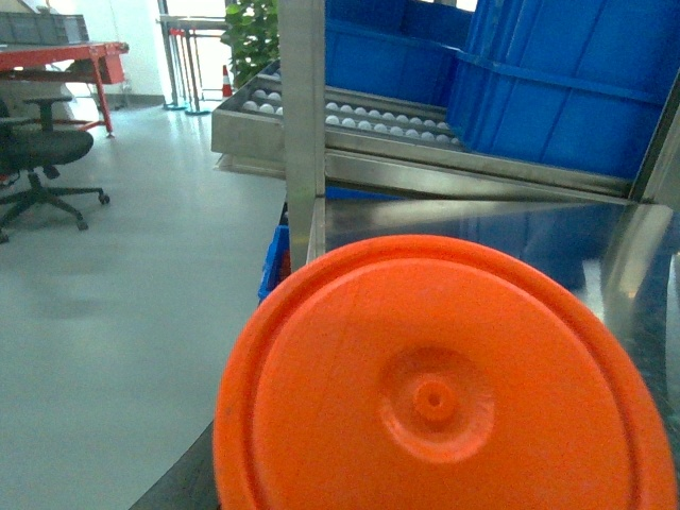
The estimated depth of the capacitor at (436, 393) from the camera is 7.2cm.
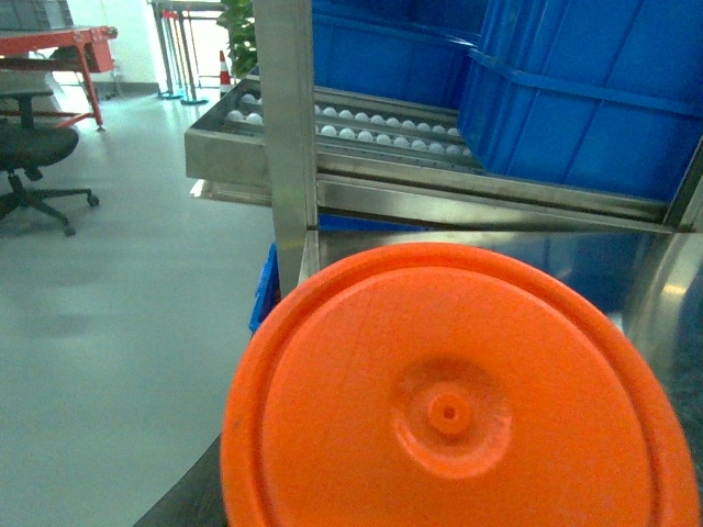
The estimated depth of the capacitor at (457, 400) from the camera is 7.7cm.
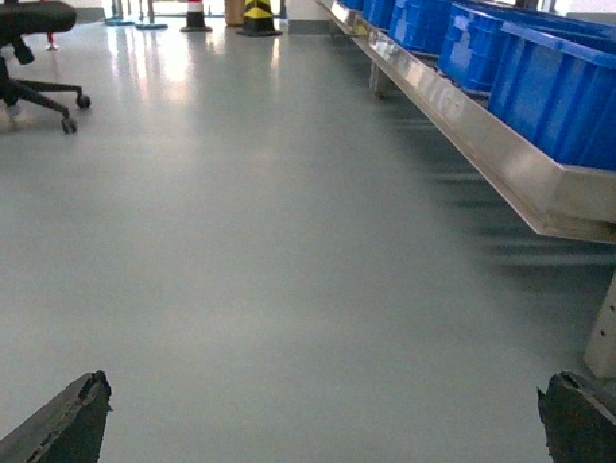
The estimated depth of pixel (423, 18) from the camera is 161.0cm.
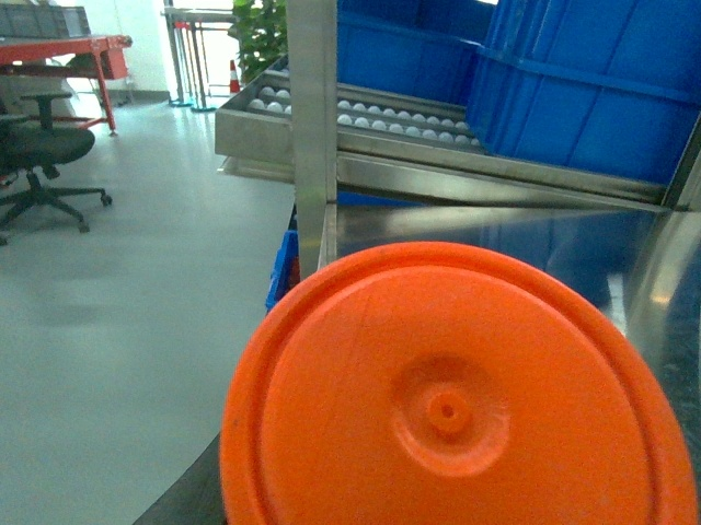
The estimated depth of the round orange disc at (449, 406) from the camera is 7.2cm.
